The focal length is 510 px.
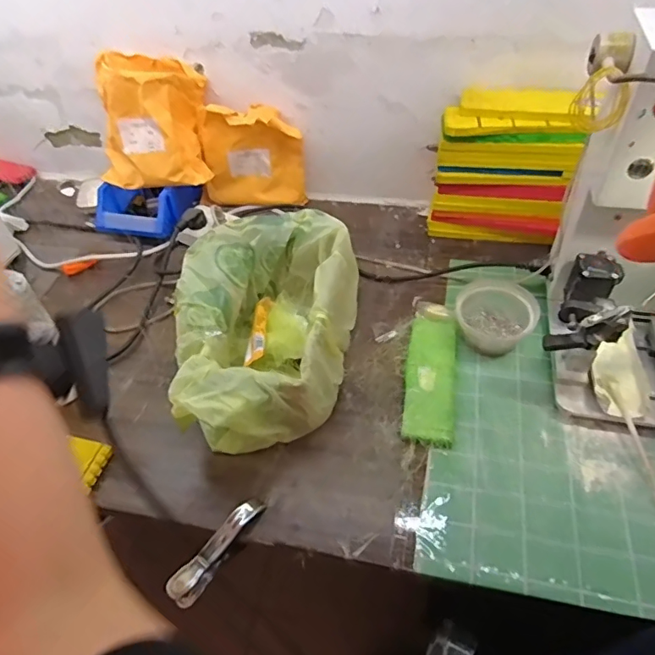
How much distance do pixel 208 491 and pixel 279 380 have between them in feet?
0.481

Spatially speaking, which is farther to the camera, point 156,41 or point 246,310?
point 156,41

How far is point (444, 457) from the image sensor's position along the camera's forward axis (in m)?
0.553

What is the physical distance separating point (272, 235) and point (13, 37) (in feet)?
1.902

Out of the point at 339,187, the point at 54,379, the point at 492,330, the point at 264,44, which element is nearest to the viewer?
the point at 54,379

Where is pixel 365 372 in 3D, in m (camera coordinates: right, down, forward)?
(0.047, 0.057, 0.638)

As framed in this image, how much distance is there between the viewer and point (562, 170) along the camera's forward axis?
688 mm

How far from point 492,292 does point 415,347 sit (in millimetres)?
123

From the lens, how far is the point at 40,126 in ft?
3.008

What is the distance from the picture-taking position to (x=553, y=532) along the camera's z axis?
1.658 feet

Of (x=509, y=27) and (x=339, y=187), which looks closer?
(x=509, y=27)

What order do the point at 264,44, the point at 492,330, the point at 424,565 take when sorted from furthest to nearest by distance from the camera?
the point at 264,44
the point at 492,330
the point at 424,565

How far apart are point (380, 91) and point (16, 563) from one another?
71.3cm

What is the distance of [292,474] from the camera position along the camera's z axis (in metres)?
0.551

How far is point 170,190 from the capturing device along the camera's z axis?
2.645ft

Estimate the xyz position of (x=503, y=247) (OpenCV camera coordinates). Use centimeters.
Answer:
(27.1, -12.3, 78.3)

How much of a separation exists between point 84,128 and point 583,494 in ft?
3.143

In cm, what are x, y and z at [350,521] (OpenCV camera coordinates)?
(2.4, 19.8, 52.0)

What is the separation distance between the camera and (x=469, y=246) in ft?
2.573

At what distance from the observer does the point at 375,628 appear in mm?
957

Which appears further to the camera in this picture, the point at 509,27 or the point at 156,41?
the point at 156,41

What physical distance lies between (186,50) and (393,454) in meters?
0.659

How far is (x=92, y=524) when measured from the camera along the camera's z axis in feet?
0.903
